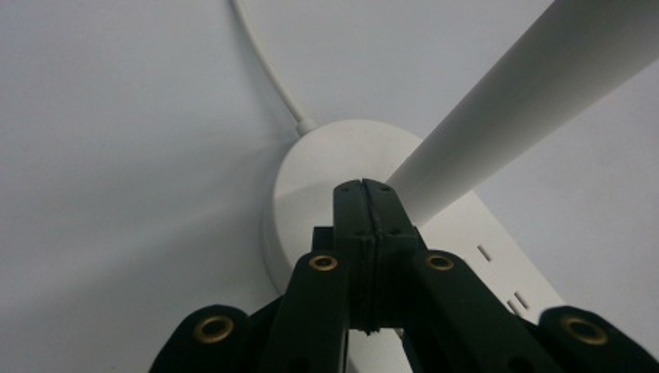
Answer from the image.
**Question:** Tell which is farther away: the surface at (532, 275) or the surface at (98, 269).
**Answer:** the surface at (532, 275)

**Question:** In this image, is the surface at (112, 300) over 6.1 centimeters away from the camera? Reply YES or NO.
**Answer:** YES

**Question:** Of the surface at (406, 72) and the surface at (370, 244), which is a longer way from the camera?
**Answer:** the surface at (406, 72)

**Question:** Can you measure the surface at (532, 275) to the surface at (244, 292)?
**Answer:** 12.7 centimeters

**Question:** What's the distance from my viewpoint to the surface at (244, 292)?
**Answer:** 13.9 centimeters

